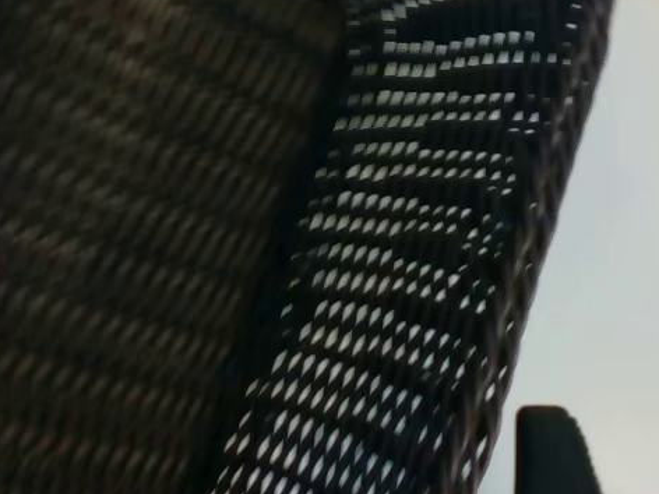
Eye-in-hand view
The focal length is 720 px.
the surface at 164,172 depth from viewpoint: 190 mm
the surface at 225,283 depth from viewpoint: 203 mm
the surface at 285,203 depth from viewpoint: 210 mm
the surface at 34,311 depth from viewpoint: 179 mm
the surface at 194,415 depth from viewpoint: 203 mm
the surface at 247,116 depth from viewpoint: 200 mm
the surface at 630,120 camera range: 293 mm
true distance the surface at 225,283 to the surface at 285,203: 29 mm
